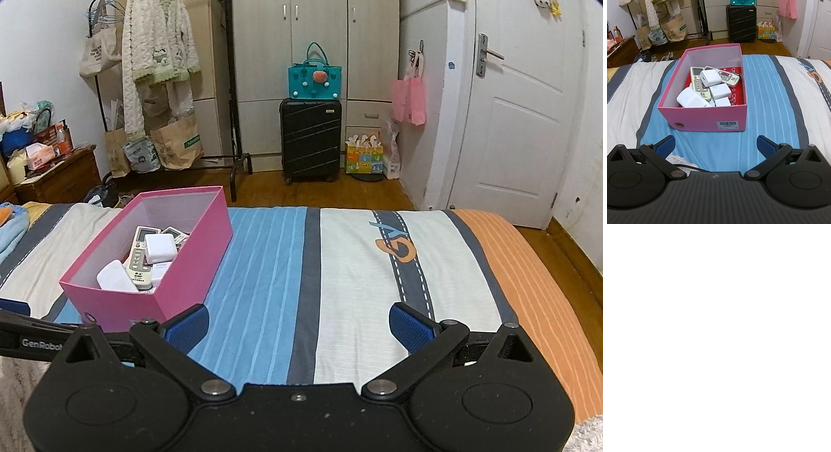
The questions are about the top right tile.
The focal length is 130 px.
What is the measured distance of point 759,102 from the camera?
376 millimetres

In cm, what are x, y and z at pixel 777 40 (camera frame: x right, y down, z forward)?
(84.9, -100.9, 150.1)

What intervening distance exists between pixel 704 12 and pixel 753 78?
143.6 cm

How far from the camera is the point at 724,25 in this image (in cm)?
144.3

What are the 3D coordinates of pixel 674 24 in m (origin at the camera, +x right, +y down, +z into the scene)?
(-0.510, -1.003, 1.175)

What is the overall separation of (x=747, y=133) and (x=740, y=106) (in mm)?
106

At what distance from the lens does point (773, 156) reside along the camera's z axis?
0.077m

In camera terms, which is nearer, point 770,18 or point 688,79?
point 688,79

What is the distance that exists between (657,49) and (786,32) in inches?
73.15

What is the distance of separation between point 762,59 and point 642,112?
0.530 meters

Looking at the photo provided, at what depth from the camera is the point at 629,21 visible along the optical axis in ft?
3.468

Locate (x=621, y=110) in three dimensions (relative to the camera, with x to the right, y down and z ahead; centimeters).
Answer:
(-39.5, -0.1, 41.9)

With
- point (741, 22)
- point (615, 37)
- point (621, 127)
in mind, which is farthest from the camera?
point (741, 22)

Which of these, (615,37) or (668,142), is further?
(615,37)

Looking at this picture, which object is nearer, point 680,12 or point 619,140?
point 619,140

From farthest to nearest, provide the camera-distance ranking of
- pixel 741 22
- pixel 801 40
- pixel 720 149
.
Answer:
pixel 741 22, pixel 801 40, pixel 720 149

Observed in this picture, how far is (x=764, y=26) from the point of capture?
4.545 feet

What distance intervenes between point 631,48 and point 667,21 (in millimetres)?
651

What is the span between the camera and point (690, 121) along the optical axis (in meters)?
0.301

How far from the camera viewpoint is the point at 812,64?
1.571ft

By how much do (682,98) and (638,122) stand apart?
0.621 feet

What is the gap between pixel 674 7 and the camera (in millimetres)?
1137

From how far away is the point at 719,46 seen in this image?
416 mm
